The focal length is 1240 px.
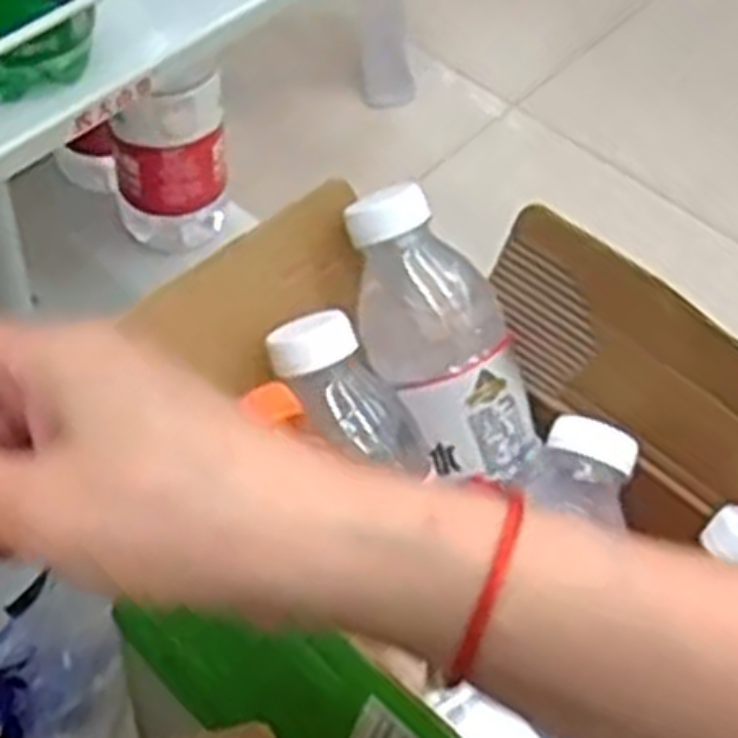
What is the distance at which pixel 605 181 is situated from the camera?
124.7cm

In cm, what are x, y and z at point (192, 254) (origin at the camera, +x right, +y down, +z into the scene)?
(-14.0, -9.1, 98.0)

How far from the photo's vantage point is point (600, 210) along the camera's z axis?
1.25 meters

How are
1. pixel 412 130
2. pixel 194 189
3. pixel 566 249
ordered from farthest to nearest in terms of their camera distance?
pixel 412 130
pixel 194 189
pixel 566 249

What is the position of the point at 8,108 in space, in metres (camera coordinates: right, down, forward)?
(-0.155, -0.112, 0.522)

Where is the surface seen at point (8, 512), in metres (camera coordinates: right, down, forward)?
(-0.082, 0.032, 0.282)

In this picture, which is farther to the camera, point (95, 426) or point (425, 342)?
point (425, 342)

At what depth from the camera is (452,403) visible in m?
0.59

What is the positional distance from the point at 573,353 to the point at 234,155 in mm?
764

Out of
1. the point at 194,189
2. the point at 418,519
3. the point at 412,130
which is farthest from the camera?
the point at 412,130

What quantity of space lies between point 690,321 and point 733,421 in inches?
2.06

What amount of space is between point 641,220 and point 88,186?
565 millimetres

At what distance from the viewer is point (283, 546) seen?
26.9 cm

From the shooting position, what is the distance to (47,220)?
0.97 m

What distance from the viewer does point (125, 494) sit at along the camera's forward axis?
27.3 centimetres

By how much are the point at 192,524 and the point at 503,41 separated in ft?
4.30

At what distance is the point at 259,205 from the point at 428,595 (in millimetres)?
1072

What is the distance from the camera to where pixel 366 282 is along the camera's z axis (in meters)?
0.59

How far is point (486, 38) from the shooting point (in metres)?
1.49

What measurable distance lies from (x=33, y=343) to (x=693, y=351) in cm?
35.4

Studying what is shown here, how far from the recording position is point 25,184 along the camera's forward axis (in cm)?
96.6

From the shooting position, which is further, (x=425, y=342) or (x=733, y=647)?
(x=425, y=342)

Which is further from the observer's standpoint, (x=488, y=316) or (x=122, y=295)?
(x=122, y=295)
